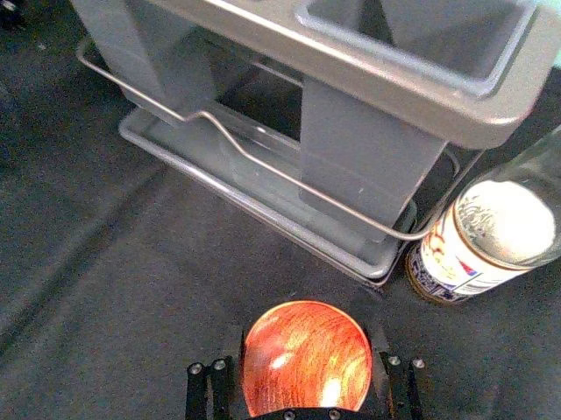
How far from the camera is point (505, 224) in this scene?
0.464 ft

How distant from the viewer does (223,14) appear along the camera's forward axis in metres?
0.116

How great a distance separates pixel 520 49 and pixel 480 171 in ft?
0.636

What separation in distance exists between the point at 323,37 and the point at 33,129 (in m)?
0.298

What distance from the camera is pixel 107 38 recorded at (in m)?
0.195

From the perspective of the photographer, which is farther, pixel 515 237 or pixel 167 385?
pixel 167 385

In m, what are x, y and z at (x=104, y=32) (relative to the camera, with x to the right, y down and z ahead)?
(-0.098, -0.100, 0.192)

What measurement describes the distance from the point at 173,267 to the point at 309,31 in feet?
0.610

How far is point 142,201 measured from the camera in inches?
10.38

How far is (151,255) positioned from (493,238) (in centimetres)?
20.9

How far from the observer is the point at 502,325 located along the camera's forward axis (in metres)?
0.221

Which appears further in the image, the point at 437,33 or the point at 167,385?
the point at 167,385

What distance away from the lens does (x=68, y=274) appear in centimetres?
24.3

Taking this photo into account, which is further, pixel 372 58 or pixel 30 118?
pixel 30 118

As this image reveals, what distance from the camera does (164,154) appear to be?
0.262 meters

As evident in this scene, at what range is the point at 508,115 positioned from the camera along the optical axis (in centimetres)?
9.2

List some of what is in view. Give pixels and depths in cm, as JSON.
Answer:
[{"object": "spoon bowl", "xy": [307, 373], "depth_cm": 14.7}]

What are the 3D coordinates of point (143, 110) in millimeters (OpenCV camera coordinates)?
(-111, -82, 280)
